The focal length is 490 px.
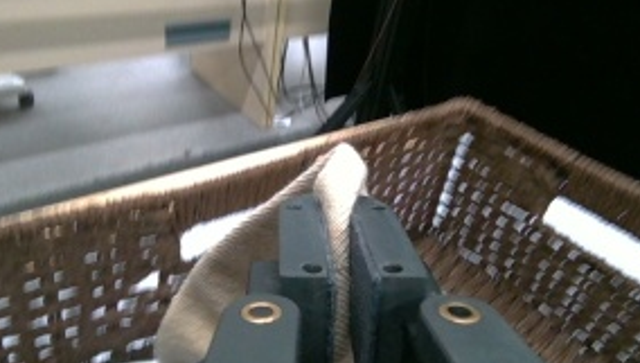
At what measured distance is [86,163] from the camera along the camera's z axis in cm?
149.0

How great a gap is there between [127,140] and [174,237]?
150.7 cm

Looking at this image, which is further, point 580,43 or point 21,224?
point 580,43

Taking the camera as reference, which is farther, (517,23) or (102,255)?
(517,23)

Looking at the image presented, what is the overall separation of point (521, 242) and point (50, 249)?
0.301 metres

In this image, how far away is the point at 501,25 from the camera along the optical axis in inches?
55.42

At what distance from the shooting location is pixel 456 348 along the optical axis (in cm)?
6.4

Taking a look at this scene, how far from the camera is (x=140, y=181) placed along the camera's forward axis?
143.4cm

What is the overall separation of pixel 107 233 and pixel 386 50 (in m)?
1.371

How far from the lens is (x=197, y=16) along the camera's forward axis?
146.8 cm

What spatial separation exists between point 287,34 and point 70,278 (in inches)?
61.66

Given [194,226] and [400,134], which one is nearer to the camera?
[194,226]

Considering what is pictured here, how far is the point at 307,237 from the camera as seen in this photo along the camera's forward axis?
8.9 centimetres

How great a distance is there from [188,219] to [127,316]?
2.48 inches

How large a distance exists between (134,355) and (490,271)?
26.5 centimetres

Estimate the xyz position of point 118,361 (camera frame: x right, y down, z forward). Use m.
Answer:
(-0.116, 0.104, 0.268)

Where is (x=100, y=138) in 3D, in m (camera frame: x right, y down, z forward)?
(-0.748, -0.145, 1.617)

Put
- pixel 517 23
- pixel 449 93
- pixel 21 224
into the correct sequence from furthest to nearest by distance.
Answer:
1. pixel 449 93
2. pixel 517 23
3. pixel 21 224

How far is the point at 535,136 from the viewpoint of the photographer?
0.340 m

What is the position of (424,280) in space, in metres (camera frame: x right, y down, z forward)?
(0.016, 0.016, 0.078)

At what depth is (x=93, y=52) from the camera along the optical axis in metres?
1.337

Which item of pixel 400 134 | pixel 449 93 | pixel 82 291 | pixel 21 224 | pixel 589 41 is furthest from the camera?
pixel 449 93

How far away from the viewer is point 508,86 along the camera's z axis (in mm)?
1422
